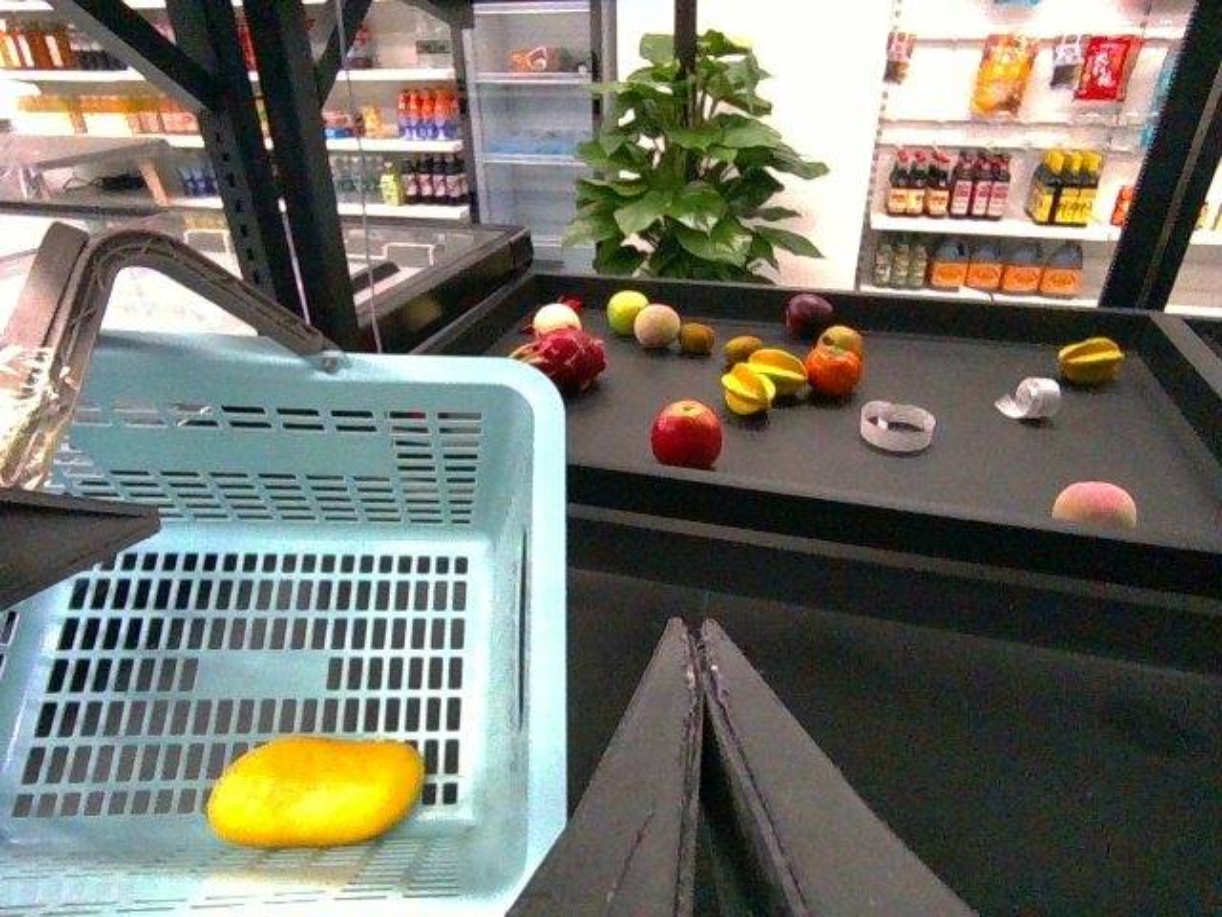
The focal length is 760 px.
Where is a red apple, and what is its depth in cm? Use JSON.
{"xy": [684, 438], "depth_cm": 97.7}
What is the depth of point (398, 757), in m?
0.470
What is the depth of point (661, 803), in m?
0.067
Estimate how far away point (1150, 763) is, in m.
0.609
